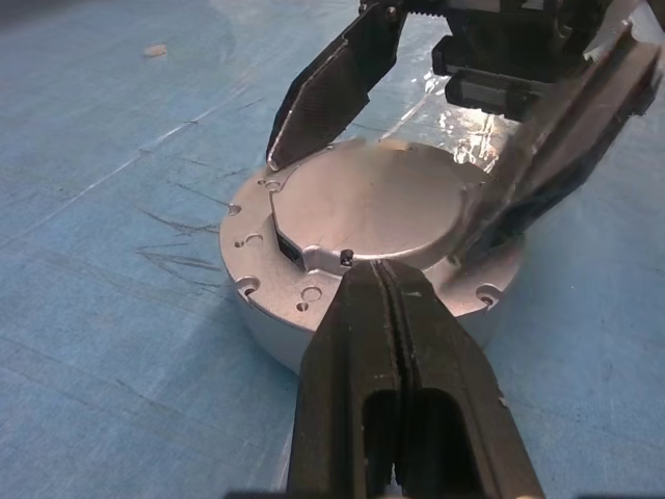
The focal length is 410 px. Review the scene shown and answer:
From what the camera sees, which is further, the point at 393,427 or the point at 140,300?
the point at 140,300

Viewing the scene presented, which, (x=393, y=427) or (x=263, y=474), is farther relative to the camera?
(x=263, y=474)

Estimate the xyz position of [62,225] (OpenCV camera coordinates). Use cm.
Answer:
(-12.4, -1.2, 18.5)

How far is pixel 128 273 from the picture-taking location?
0.534 feet

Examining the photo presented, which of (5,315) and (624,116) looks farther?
(5,315)

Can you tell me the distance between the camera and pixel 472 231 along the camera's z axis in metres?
0.10

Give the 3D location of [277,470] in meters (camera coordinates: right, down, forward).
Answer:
(-0.015, 0.061, 0.112)

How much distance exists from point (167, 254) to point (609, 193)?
0.688ft

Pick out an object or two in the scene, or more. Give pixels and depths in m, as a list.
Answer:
- round silver motor housing [272,313]: 0.106 m

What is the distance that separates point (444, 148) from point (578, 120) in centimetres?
13.2

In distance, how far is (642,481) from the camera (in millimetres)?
109

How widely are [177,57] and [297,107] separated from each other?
0.24m

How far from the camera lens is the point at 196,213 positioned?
189 millimetres

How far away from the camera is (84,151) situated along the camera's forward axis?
231mm

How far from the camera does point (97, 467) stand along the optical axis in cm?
11.2

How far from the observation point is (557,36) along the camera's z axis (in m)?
0.12

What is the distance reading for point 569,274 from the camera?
0.16m

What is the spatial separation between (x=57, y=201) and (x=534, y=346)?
8.67 inches
